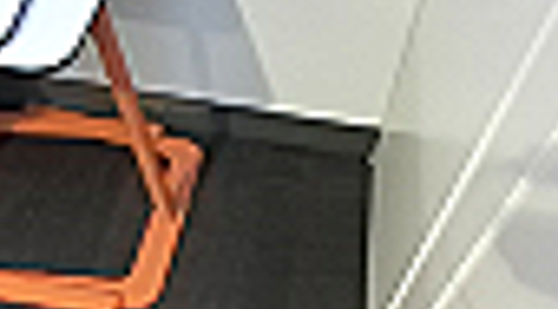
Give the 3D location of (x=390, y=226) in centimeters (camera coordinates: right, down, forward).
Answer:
(20.5, 13.2, 105.6)

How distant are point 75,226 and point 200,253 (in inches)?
9.84

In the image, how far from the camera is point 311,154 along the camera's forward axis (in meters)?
1.39

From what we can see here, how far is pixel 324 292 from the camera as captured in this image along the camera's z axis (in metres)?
1.18

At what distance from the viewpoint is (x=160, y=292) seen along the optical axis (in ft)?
3.84

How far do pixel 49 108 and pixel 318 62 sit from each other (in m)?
0.62

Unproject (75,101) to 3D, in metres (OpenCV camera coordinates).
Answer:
(-0.440, -0.111, 1.385)

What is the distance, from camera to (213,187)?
1.33 m

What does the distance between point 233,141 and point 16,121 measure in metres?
0.46

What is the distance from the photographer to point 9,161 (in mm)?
1324

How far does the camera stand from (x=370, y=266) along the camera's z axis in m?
1.21

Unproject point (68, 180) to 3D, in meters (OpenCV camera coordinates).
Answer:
(-0.432, 0.059, 1.301)

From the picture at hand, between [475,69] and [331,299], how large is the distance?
64.8cm

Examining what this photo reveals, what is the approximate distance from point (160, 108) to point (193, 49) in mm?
202

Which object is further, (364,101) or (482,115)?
(364,101)

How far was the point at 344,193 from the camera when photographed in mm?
1330

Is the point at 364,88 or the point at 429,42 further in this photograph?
the point at 364,88

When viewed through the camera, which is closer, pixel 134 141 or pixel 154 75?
pixel 134 141

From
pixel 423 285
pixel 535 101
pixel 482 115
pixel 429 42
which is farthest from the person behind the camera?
pixel 429 42

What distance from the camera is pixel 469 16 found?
73.0cm

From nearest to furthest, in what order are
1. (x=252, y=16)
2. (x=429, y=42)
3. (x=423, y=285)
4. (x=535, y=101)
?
(x=535, y=101)
(x=423, y=285)
(x=429, y=42)
(x=252, y=16)

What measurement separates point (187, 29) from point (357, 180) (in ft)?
1.60

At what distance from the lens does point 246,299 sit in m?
1.17
